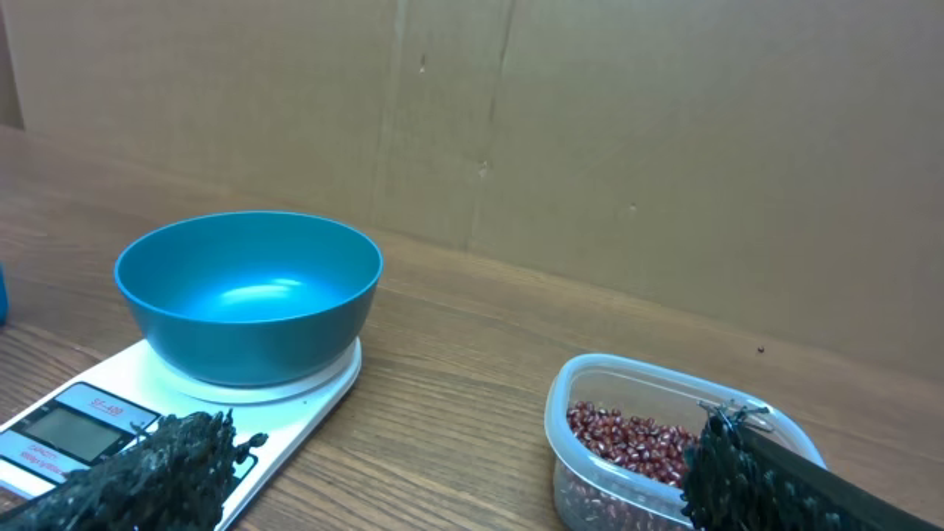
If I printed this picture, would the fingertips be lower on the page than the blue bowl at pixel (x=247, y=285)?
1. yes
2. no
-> 1.
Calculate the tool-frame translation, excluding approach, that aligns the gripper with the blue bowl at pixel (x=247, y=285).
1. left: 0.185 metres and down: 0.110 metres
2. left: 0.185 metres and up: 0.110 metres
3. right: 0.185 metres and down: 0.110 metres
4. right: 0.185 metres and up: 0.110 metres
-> 1.
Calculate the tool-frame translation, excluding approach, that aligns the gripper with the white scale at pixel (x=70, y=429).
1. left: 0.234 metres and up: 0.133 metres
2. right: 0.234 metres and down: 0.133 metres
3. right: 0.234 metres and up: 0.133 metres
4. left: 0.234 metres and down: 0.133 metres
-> 4.
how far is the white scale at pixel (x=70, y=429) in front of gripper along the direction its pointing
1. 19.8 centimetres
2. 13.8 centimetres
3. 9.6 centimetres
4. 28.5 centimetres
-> 2.
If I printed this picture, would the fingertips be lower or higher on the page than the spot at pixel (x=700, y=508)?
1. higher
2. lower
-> 1.
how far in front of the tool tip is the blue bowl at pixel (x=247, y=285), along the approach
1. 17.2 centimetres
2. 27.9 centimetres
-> 2.
